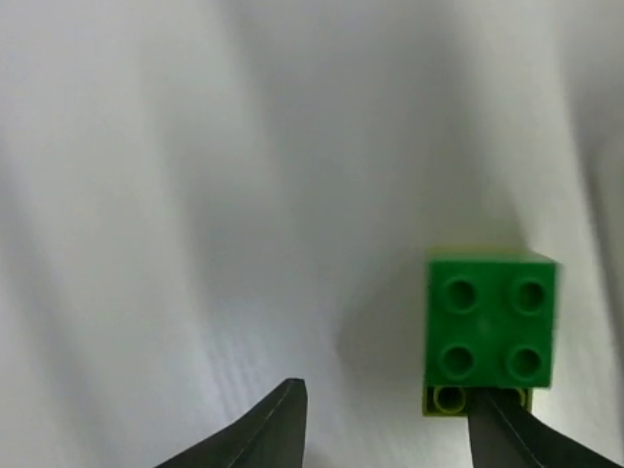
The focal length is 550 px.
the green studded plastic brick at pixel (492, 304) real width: 3 centimetres.
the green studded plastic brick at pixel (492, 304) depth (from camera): 13 centimetres.
